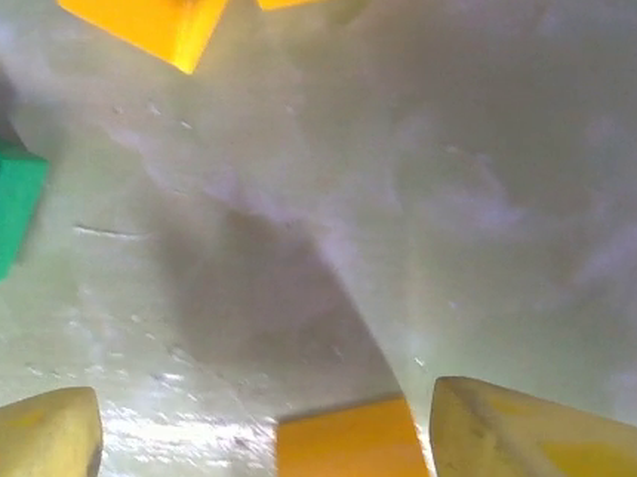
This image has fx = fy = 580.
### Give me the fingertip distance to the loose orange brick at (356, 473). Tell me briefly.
Around 4 cm to the loose orange brick at (356, 473).

